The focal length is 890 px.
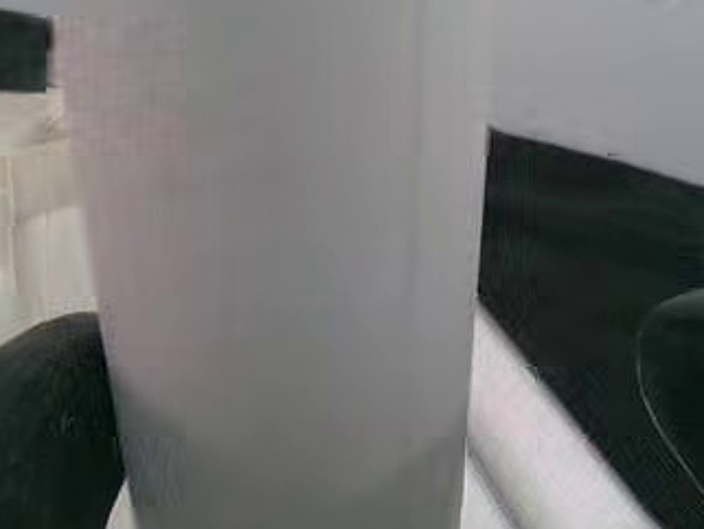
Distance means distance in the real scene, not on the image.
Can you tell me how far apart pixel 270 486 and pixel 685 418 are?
4.0cm

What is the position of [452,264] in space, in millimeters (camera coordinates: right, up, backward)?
(9, 0, -76)

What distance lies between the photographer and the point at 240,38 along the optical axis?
62mm

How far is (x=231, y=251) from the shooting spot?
0.223 ft

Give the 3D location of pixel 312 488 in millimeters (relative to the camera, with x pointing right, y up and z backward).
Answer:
(-3, -19, -77)

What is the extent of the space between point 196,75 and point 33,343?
3.2cm

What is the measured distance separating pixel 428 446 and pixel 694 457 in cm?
2.6

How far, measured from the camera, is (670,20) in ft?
1.67

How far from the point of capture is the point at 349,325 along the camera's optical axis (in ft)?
0.23

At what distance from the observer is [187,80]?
63 millimetres

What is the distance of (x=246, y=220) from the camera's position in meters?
0.07

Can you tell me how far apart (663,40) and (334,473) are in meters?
0.49

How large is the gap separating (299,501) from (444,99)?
0.120 feet

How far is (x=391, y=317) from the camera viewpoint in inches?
2.88

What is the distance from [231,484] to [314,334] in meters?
0.02

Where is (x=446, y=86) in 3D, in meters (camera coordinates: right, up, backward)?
(0.007, 0.013, -0.067)

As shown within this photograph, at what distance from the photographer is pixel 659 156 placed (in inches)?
21.45

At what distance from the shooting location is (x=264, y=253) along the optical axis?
68 millimetres
